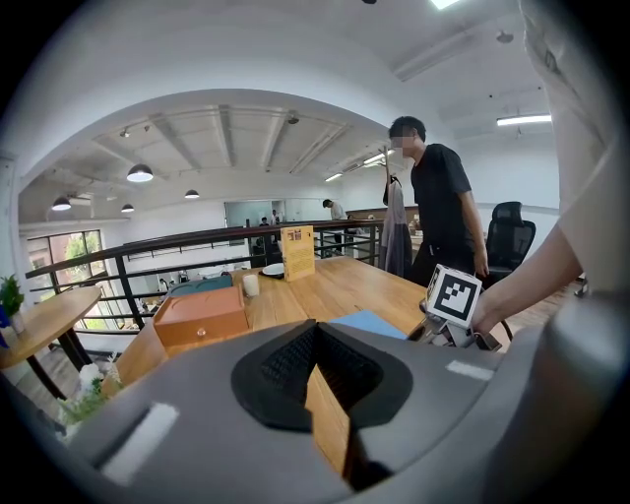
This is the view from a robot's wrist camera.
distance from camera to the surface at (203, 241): 0.94 m
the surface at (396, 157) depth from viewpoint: 3.96 m
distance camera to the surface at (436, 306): 0.16 m
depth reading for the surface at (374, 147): 3.89 m
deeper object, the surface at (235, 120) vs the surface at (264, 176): the surface at (264, 176)
